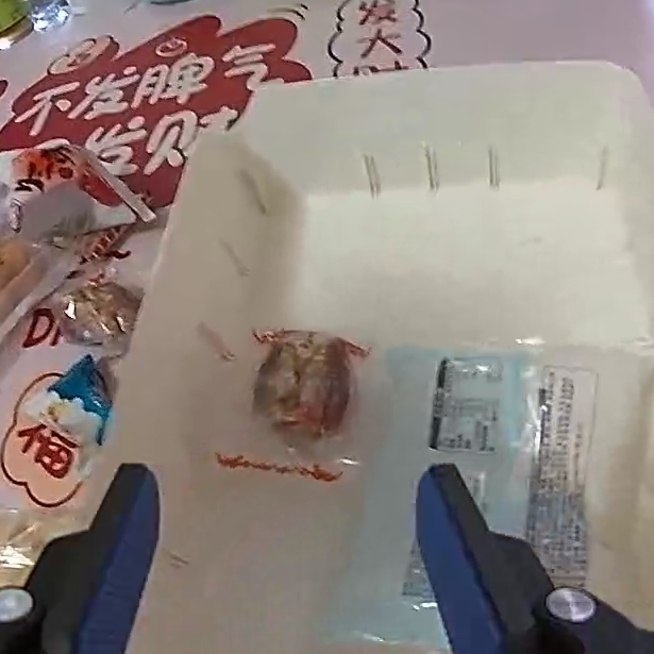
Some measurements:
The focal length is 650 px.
<question>In relation to the pale blue packet at (x=482, y=430), is the brown nut packet at (x=303, y=392) right or left in the image?</question>
<answer>Left</answer>
<question>Would you say the brown nut packet at (x=303, y=392) is wider than 100mm? Reply YES or NO.</question>
<answer>NO</answer>
